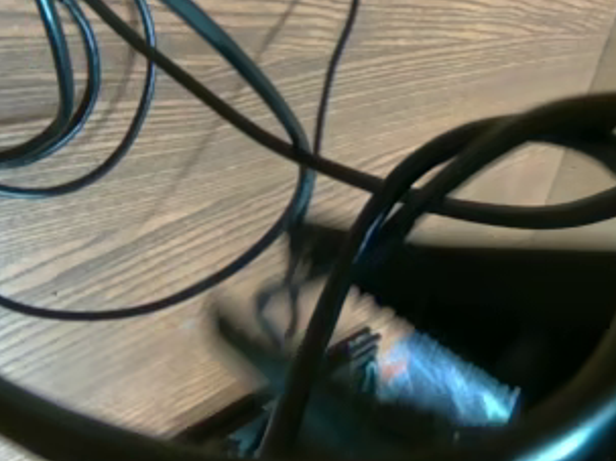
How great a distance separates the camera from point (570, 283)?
0.409 ft

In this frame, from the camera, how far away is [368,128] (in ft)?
1.71

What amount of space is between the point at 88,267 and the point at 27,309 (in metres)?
0.04

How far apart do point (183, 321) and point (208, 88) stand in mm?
167

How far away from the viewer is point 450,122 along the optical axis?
613 mm

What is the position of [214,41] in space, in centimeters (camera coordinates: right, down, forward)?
(-5.1, -10.5, 37.1)

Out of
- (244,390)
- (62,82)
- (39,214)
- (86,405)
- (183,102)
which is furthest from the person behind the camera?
(244,390)

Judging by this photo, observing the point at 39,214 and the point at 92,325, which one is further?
the point at 92,325

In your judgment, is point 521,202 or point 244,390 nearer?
point 244,390

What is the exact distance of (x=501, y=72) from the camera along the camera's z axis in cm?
64.4

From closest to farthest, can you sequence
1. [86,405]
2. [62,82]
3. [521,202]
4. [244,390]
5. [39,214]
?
[62,82] < [39,214] < [86,405] < [244,390] < [521,202]

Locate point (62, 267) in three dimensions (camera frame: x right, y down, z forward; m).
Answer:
(-0.133, 0.020, 0.367)

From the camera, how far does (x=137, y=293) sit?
16.51 inches

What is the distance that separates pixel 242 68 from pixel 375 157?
0.18m

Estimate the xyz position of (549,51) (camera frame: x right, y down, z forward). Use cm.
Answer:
(26.5, -19.6, 70.8)

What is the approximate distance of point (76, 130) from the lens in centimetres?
33.1

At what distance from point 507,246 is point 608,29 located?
0.80 metres

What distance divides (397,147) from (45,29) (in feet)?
1.08

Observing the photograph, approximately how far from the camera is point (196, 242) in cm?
43.7

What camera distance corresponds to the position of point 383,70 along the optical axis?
0.50m

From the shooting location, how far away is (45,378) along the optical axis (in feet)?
1.29

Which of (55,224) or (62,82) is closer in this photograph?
(62,82)

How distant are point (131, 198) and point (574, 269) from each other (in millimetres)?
296
